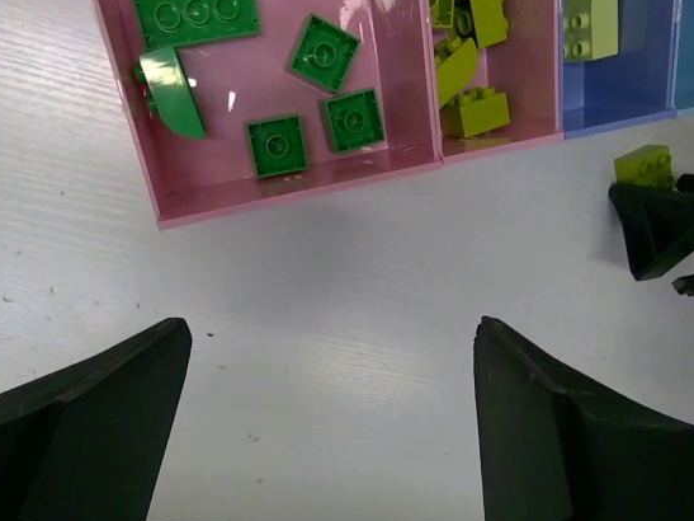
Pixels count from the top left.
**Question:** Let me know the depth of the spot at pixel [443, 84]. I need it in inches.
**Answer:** approximately 11.6 inches

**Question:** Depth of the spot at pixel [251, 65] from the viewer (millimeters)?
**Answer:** approximately 293 millimeters

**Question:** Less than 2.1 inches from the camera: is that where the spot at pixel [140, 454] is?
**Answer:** no

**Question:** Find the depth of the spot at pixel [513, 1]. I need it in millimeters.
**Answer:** approximately 293 millimeters

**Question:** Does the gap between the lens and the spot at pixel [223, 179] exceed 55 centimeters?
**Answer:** no

